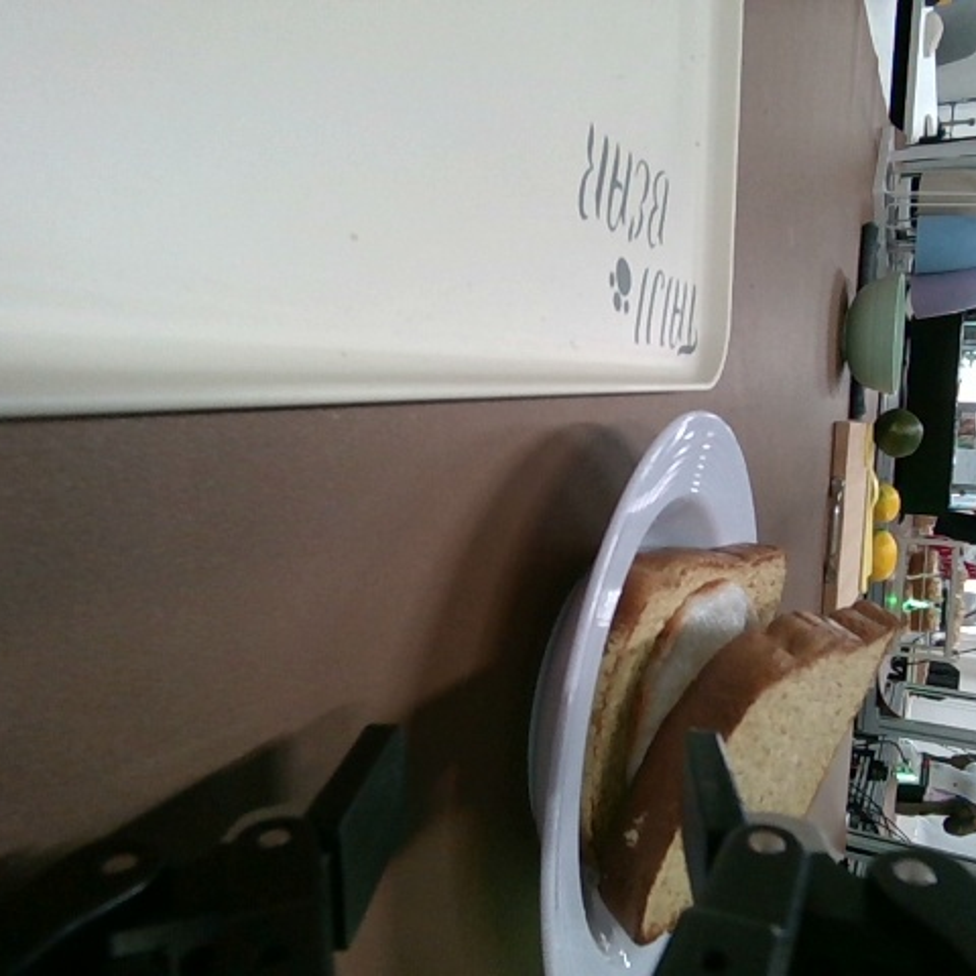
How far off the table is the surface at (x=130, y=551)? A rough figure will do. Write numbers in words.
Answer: zero inches
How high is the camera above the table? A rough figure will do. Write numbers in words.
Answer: four inches
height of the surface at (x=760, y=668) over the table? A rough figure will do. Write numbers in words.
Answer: three inches
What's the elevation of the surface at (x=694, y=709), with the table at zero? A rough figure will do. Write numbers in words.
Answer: two inches
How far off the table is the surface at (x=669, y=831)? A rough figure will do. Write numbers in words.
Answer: two inches
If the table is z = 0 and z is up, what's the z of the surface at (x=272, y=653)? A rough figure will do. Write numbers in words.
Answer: zero inches
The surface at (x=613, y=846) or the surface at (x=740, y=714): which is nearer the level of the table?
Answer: the surface at (x=613, y=846)
